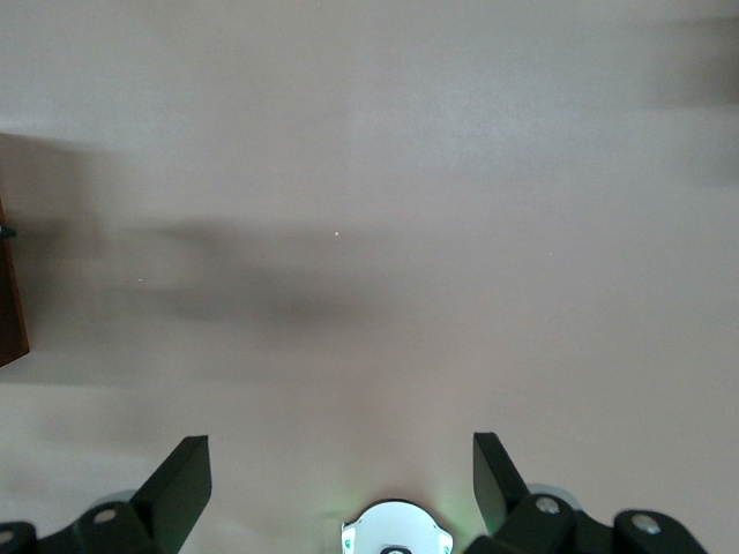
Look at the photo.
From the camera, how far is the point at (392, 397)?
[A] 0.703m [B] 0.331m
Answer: A
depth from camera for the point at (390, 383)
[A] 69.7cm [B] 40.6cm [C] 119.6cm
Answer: A
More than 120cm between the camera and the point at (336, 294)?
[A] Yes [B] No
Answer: B
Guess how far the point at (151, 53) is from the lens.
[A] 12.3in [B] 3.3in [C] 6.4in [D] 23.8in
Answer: D
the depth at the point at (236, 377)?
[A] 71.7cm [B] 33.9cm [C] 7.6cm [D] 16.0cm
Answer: A
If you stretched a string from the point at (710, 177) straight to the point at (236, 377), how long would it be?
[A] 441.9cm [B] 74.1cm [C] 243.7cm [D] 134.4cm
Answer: B
